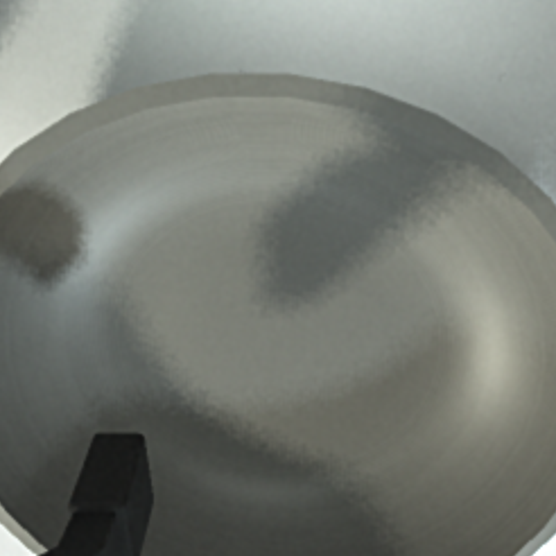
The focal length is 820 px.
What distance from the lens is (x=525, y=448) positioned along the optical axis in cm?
14.7

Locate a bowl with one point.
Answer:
(272, 335)

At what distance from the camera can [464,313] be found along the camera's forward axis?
0.477 feet

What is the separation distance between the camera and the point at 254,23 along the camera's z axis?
131mm

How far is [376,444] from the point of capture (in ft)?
0.537

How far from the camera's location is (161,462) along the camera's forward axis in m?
0.167

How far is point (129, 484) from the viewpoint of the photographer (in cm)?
12.6
